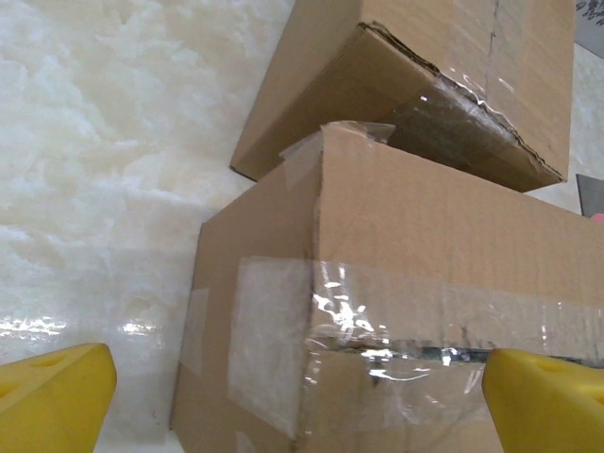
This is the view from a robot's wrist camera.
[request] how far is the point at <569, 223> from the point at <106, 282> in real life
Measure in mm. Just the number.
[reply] 255
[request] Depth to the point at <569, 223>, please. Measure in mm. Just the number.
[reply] 174
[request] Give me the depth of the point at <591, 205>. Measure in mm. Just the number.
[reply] 513
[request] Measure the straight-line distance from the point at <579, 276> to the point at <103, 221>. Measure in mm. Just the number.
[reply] 263
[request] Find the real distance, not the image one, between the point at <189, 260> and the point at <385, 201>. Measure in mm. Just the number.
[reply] 169
